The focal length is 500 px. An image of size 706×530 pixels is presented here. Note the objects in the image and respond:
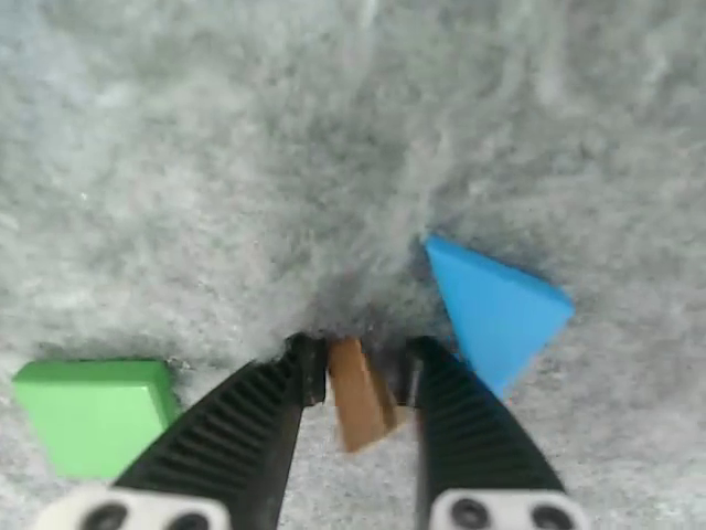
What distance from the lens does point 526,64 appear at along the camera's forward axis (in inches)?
3.36

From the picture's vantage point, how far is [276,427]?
92 mm

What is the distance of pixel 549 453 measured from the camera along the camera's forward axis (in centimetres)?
14.0

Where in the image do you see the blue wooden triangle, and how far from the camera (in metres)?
[496,306], 0.103 metres

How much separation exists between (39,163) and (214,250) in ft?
0.12

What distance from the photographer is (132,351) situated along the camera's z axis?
0.12m

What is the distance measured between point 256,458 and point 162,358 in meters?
0.05

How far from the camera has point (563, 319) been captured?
0.10m

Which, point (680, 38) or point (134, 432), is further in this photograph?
point (134, 432)

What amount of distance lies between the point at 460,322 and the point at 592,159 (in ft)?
0.13

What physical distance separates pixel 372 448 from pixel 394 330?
4.4cm

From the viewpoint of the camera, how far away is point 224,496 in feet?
0.25

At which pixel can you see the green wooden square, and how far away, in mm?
[93,415], 126 mm

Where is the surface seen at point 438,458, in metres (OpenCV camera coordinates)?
(0.013, 0.033, 0.086)

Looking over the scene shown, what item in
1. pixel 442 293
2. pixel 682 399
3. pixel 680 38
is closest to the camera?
pixel 680 38

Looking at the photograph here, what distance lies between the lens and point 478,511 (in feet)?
0.24

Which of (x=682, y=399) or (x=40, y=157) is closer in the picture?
(x=40, y=157)

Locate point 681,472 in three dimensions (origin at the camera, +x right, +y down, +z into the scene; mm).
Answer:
(91, 59, 143)

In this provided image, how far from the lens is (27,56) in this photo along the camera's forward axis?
87 millimetres
